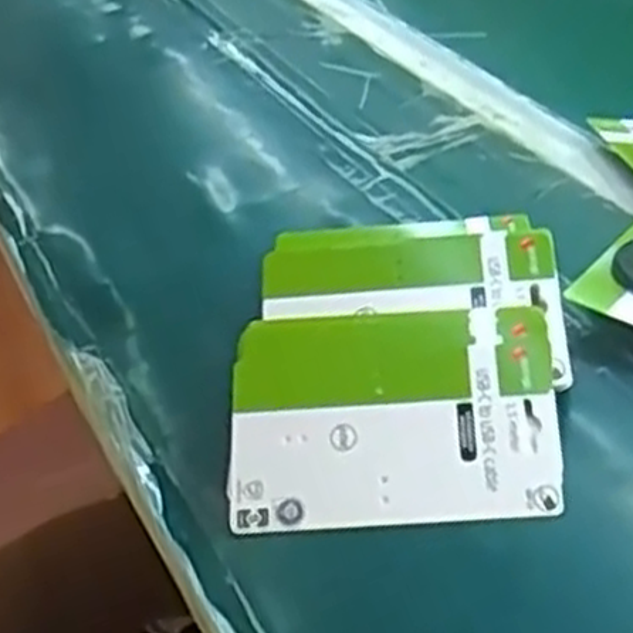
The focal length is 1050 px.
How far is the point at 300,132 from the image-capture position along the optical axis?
36.20 inches

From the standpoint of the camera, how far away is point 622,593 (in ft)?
1.700

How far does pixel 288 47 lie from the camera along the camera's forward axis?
3.636 feet

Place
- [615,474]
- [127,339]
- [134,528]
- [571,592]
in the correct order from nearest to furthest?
[571,592] → [615,474] → [127,339] → [134,528]

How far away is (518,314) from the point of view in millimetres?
628

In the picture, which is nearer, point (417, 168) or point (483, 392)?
point (483, 392)

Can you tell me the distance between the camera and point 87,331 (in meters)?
0.746

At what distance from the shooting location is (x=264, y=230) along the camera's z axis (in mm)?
804

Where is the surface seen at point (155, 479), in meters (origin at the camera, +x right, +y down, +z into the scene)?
(-0.093, 0.094, 0.625)

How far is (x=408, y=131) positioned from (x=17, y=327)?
0.832 m

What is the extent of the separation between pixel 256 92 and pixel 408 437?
0.506 meters

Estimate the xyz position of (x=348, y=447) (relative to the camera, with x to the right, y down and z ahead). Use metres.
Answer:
(0.018, 0.074, 0.599)

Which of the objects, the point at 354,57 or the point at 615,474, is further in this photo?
the point at 354,57

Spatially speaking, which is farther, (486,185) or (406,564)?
(486,185)

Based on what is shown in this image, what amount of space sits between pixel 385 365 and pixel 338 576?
0.125 metres

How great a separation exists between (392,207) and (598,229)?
0.534 ft

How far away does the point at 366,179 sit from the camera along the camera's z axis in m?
0.870

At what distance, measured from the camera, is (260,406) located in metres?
0.618

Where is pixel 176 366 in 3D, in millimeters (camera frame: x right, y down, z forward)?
(-90, 32, 690)

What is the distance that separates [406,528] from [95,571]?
0.535 metres

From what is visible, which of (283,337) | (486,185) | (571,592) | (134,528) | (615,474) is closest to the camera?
(571,592)

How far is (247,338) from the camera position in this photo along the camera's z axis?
0.640 metres

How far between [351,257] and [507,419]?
0.513 ft
